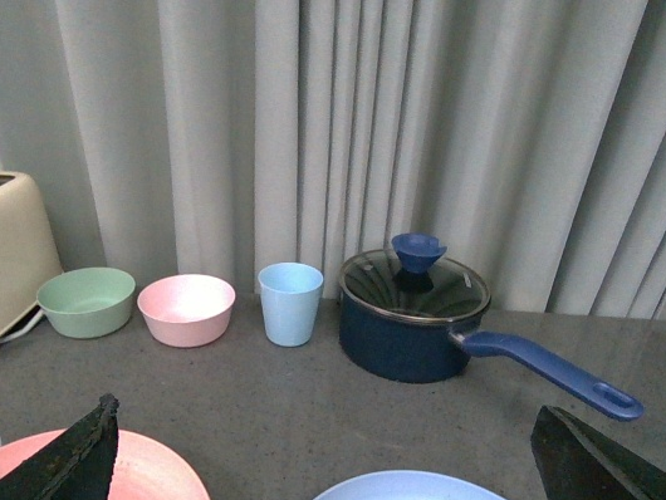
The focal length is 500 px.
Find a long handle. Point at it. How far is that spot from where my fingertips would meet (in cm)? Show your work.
Where the fingertips would meet: at (319, 420), depth ≈ 10.0 cm
Long handle: at (577, 382), depth ≈ 41.7 cm
Forward = object depth - fingertip depth = 41.7 - 10.0 = 31.7 cm
Right of the fingertips ≈ 24.1 cm
Down from the fingertips ≈ 4.0 cm
Straight-line distance = √(forward² + right² + down²) = √(31.7² + 24.1² + 4.0²) = 40.0 cm
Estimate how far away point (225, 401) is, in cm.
51.3
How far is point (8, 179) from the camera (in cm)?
62.9
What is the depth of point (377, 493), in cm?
38.9
